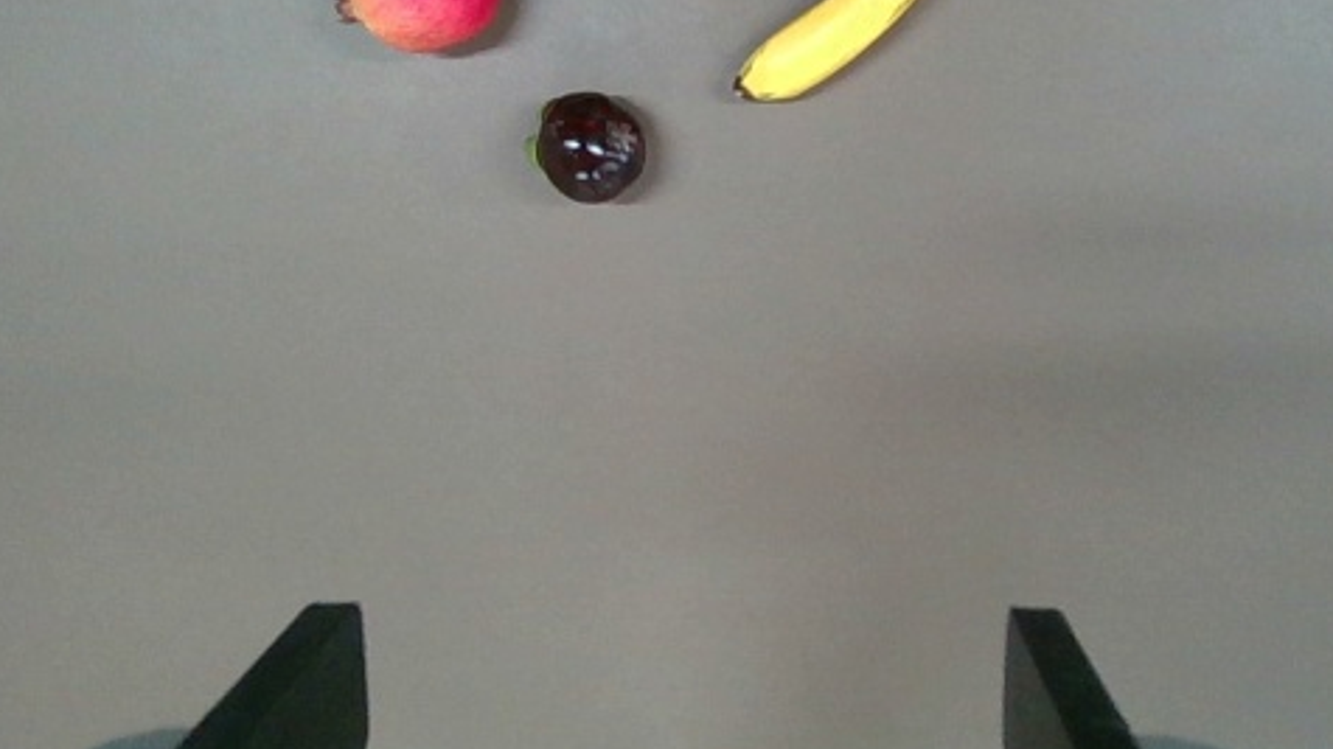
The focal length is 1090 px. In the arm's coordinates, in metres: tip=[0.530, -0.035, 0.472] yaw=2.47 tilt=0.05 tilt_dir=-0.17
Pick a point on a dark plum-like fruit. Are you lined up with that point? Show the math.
Dark plum-like fruit: pixel (590, 136)
Where the gripper would land: (774, 266)
Offset right in the picture ≈ -0.096 m
Offset up in the picture ≈ 0.078 m
Picture right, in the arm's axes = (cos(yaw), sin(yaw)) = (cos(2.47), sin(2.47)) = (-0.783, 0.622)
Picture up, in the arm's axes = (-sin(yaw), cos(yaw)) = (-0.622, -0.783)
Move = offset right × picture right + offset up × picture up = -0.096 × (-0.783, 0.622) + 0.078 × (-0.622, -0.783) = (0.027, -0.121) m
New position = tip + move = (0.530, -0.035) + (0.027, -0.121) = (0.557, -0.156) m
Length of the move = √(0.027² + (-0.121)²) = 0.124 m
Lined up (within 0.02 m)? 0.124 ≥ 0.02, so no
